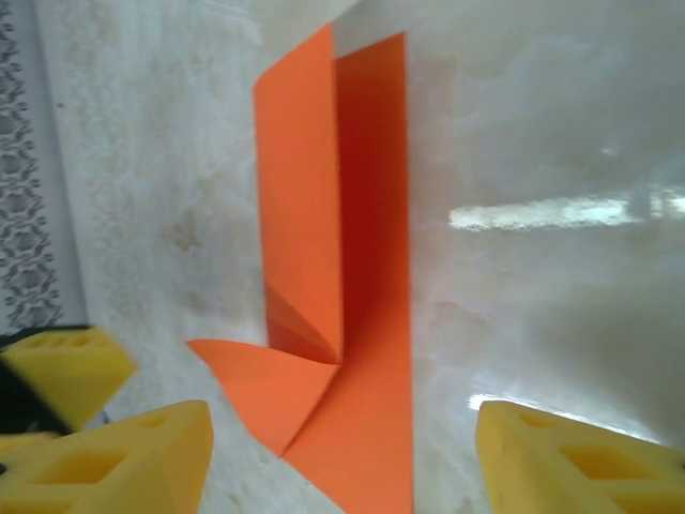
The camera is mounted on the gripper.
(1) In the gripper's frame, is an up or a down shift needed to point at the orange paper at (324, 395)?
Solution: down
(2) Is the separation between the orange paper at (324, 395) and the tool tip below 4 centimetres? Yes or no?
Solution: no
